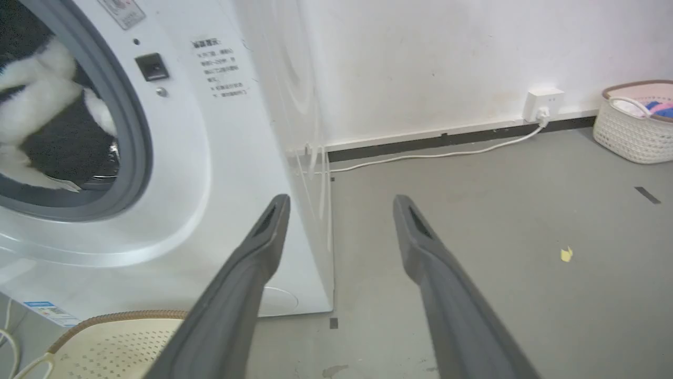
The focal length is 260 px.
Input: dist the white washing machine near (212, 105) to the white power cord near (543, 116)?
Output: 36.8 inches
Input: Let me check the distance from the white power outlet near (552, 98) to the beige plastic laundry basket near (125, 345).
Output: 47.6 inches
